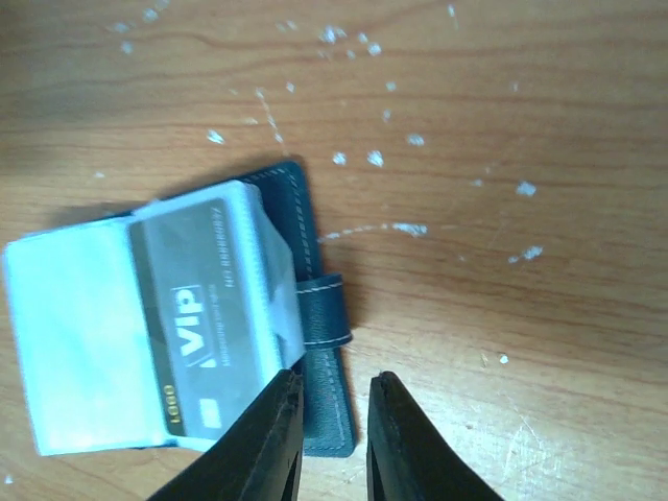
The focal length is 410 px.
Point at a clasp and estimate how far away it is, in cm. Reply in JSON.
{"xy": [321, 309], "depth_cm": 12.6}
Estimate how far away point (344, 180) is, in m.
0.134
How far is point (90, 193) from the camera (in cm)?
18.5
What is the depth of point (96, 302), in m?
0.169
